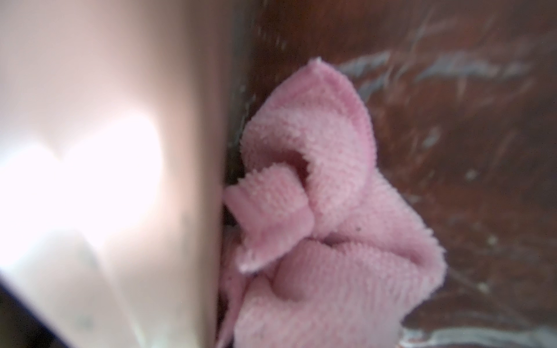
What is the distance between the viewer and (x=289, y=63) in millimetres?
71

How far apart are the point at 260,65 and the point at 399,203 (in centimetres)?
6.9

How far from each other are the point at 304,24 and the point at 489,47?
0.157ft

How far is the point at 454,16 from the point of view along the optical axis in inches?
1.82

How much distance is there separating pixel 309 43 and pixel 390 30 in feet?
0.08

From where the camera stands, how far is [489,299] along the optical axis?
0.06m

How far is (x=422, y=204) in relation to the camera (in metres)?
0.06

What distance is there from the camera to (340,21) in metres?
0.06

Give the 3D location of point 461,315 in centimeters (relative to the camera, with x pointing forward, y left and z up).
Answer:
(6.7, -6.4, -4.6)

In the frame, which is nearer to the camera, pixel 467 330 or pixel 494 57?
pixel 494 57

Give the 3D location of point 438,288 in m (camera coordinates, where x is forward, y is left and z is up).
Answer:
(0.068, -0.057, -0.038)

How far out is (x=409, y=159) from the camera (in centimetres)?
6.1

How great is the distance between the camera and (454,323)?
69 mm

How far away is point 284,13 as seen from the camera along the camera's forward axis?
0.07 meters

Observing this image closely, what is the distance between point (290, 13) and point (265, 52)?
14 mm
